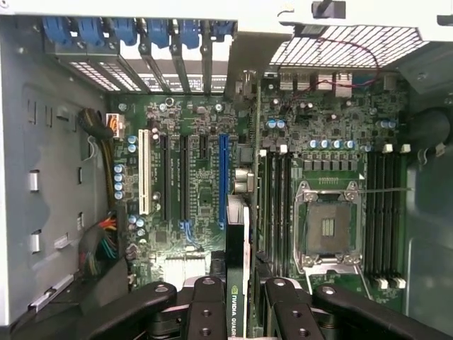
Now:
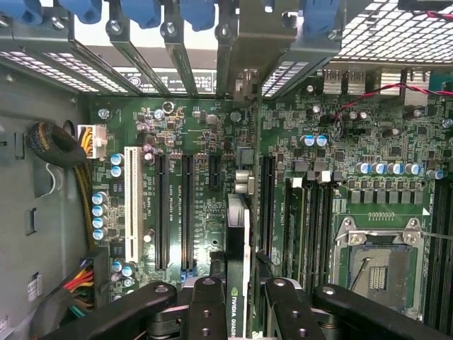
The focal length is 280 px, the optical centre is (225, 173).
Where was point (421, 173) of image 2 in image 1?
[356, 148]
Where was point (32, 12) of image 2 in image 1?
[100, 40]
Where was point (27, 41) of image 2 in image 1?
[93, 56]
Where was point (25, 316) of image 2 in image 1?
[75, 238]
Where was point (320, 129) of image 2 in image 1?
[281, 117]
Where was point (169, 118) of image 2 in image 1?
[170, 110]
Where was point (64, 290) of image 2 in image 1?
[99, 226]
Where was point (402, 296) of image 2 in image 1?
[347, 241]
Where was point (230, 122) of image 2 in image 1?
[214, 112]
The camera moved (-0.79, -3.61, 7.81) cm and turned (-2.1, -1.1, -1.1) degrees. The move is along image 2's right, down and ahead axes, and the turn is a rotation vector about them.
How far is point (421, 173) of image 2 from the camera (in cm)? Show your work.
Match in image 1: (356, 148)
Lens distortion: small
With the camera's turn undone = (356, 148) rotated by (2.1, 1.1, 1.1) degrees = (364, 140)
Parallax in x = 364 - 421 = -57 px
Pixels from centre = 364 - 225 = 139 px
Depth = (focal length · move right - pixels from centre · move ahead) / parallax = (280 · (-0.79) - 139 · 7.81) / (-57) = (-221.2 - 1085.59) / (-57) = -1306.79 / (-57) = 22.9 cm
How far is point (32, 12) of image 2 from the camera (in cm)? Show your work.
Match in image 1: (100, 40)
Lens distortion: small
With the camera's turn undone = (100, 40) rotated by (2.1, 1.1, 1.1) degrees = (107, 26)
Parallax in x = 107 - 32 = 75 px
Pixels from centre = 107 - 225 = -118 px
Depth = (focal length · move right - pixels from centre · move ahead) / parallax = (280 · (-0.79) - (-118) · 7.81) / 75 = (-221.2 - (-921.58)) / 75 = 700.38 / 75 = 9.3 cm
